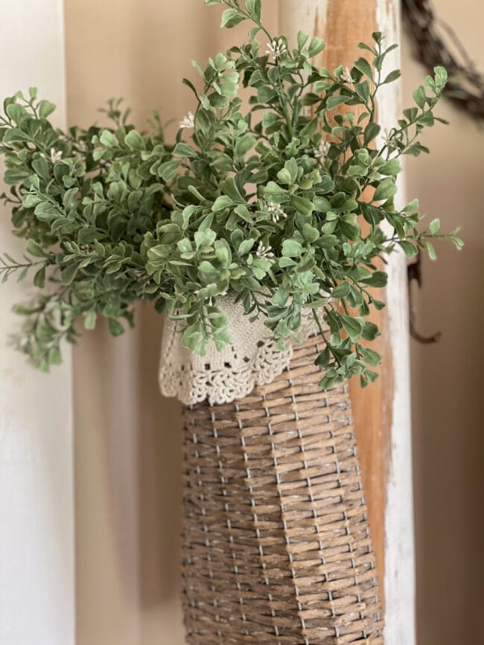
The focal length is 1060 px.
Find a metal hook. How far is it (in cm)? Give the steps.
Location: (418, 280)
Edges: (418, 251), (424, 344)
Size in the image = √((424 - 418)² + (344 - 251)²) = 93 px
True size ≈ 9.4 cm
Depth = focal length · true size / size in the image = 1060 · 9.4 / 93 = 107.1 cm
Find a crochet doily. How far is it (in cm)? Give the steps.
Location: (226, 362)
Edges: (159, 380), (317, 329)
Size in the image = √((317 - 159)² + (380 - 329)²) = 166 px
True size ≈ 13.9 cm
Depth = focal length · true size / size in the image = 1060 · 13.9 / 166 = 88.8 cm
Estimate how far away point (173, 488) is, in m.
1.167
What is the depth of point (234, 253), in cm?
79.2
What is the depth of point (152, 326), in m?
1.151
